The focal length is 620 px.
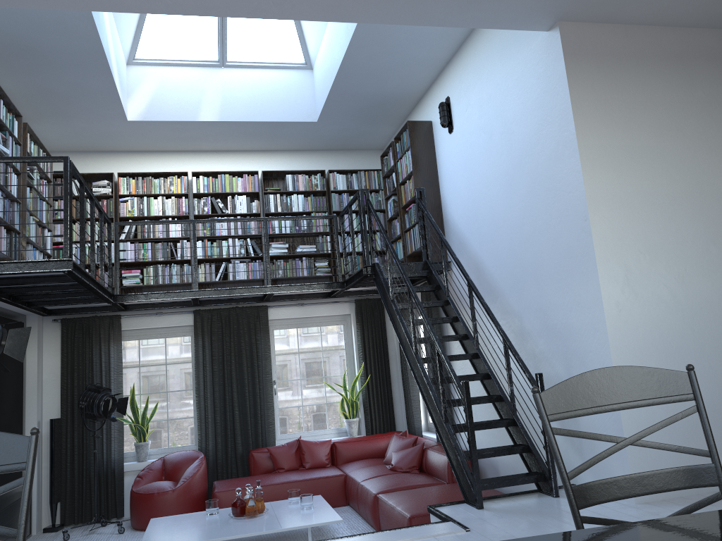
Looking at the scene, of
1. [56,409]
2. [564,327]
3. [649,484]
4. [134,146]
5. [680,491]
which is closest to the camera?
[649,484]

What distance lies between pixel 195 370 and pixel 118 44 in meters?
3.92

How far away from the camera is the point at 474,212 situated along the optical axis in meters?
6.05

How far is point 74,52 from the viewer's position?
5.67m

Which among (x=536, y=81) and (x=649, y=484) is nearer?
(x=649, y=484)

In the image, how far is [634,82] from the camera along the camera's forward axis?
14.9 ft

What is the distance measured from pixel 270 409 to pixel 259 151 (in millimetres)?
3452

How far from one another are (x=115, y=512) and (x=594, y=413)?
286 inches

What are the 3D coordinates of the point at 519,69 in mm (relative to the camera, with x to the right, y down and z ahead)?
(1291, -1431, 5072)

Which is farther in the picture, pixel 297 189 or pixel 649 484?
pixel 297 189

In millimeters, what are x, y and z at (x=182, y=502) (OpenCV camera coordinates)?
(-1900, 2736, 6641)

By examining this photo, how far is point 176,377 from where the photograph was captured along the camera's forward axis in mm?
7917

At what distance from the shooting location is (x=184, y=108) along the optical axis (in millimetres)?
7421

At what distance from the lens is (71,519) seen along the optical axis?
23.4 feet

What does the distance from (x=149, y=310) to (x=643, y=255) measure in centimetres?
588

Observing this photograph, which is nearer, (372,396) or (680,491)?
(680,491)

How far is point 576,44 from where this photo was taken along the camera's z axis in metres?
4.51

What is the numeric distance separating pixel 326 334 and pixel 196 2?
5349 mm

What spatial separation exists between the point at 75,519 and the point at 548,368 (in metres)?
5.66

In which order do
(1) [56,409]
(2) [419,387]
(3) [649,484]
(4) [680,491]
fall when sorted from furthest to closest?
(1) [56,409], (2) [419,387], (4) [680,491], (3) [649,484]

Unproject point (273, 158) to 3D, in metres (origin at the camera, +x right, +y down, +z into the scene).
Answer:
(-1.21, -1.20, 8.64)

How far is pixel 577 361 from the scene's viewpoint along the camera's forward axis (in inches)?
175

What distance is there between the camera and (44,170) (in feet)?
22.3
